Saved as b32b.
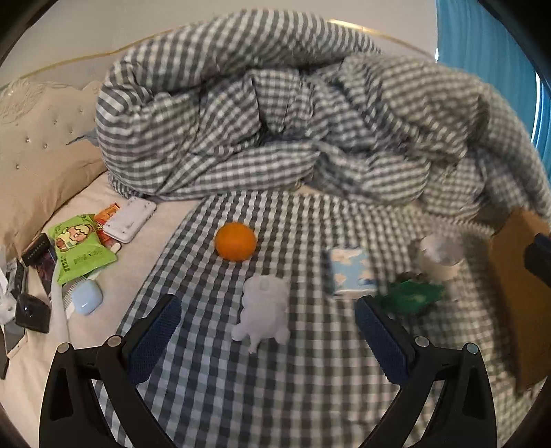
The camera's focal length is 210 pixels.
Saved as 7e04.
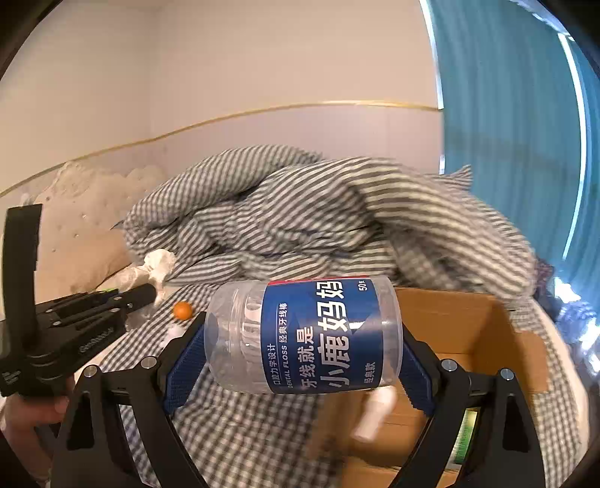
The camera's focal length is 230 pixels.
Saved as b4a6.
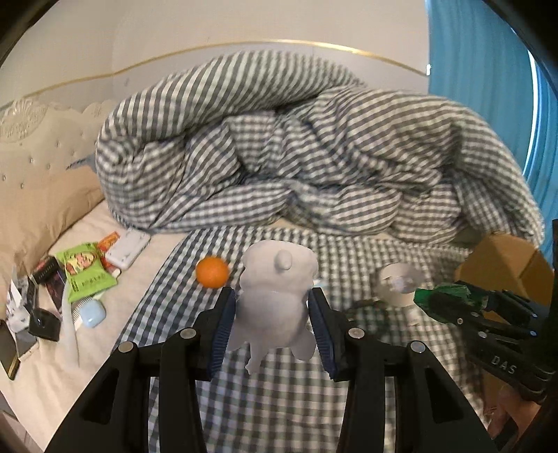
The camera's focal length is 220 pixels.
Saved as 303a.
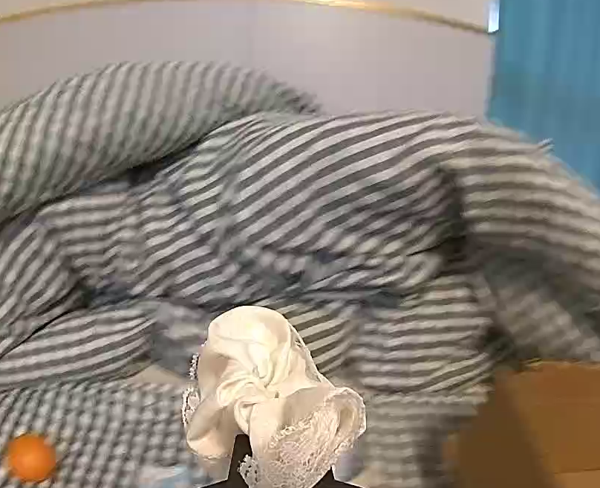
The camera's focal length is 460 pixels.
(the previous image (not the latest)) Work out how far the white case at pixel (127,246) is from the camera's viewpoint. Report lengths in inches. 14.9 inches
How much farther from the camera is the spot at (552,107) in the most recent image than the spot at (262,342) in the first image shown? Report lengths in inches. 47.5 inches
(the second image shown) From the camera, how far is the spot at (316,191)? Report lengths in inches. 19.1 inches
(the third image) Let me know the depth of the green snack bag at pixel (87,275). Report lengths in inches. 10.8 inches
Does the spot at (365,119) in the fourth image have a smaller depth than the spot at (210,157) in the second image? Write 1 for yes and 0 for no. 1
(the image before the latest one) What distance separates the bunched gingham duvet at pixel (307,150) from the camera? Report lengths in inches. 15.6 inches
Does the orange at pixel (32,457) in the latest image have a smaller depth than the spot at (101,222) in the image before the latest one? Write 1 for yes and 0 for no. 1
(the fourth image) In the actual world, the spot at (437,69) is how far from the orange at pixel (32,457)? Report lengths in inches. 54.3 inches
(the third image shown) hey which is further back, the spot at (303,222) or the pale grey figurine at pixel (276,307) the spot at (303,222)
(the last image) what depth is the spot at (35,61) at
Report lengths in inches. 45.8 inches
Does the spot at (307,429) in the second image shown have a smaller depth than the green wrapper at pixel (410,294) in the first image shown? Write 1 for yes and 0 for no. 0
